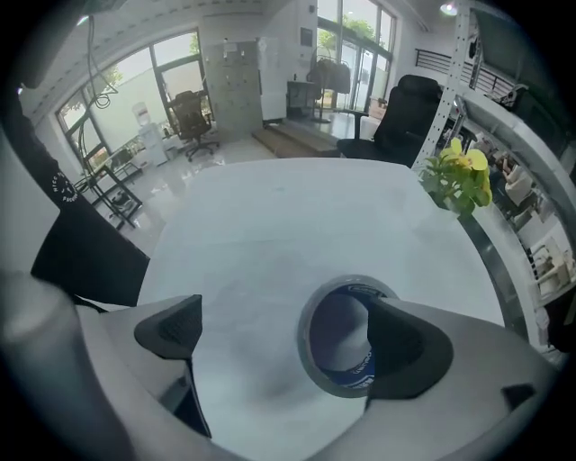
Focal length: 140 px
Input: Determine the distance from point <409, 240> to point <206, 322>. Use mm.
Output: 306 mm
Input: I'm wondering how far point <234, 225> is from point <404, 162>. Use mm.
Output: 1125 mm
Input: Please tell me the depth of point <409, 240> as seen from the camera. Use mm.
Output: 177 mm
Input: Find the depth of point <206, 322>. Use mm.
Output: 122 mm
